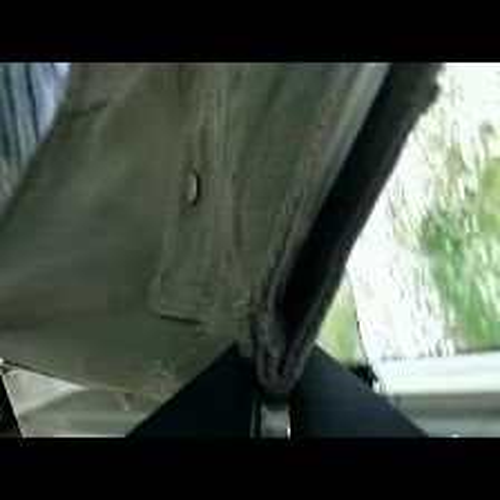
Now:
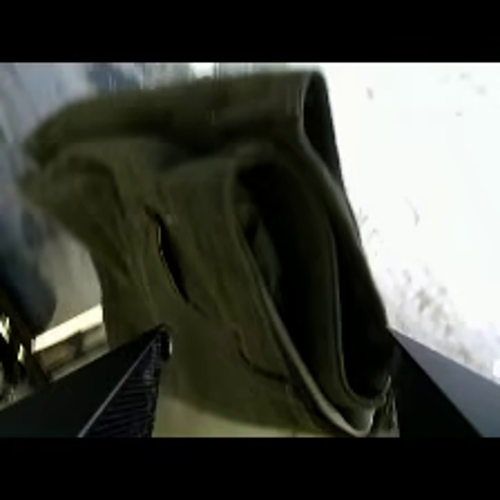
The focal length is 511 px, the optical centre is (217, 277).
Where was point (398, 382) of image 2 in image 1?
on the gripper
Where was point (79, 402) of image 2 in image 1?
on the gripper
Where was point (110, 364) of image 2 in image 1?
on the gripper
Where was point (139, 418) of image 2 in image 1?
on the gripper
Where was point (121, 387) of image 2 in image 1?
on the gripper
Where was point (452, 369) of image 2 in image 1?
on the gripper
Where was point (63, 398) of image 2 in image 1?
on the gripper
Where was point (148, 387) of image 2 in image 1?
on the gripper
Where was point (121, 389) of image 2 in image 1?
on the gripper
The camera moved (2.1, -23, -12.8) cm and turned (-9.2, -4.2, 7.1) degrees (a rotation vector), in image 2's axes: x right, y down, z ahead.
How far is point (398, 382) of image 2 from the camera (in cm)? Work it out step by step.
Match in image 1: it moves with the camera, so can't triangulate
Estimated depth ≈ 14.8 cm
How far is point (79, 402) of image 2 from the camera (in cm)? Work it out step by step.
Match in image 1: it moves with the camera, so can't triangulate
Estimated depth ≈ 11.1 cm
